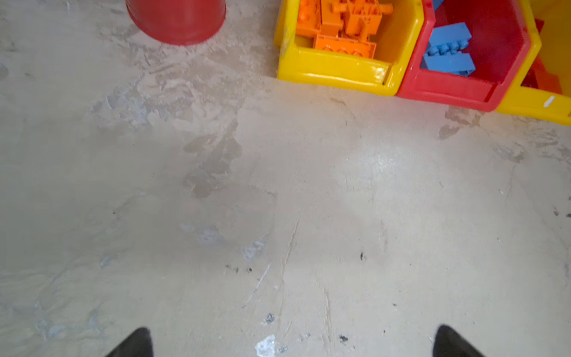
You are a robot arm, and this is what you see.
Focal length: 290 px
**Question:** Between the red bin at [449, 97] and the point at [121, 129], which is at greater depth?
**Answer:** The red bin at [449, 97]

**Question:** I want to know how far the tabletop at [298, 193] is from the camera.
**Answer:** 26.1 centimetres

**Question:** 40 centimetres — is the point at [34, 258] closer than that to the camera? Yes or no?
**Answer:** Yes

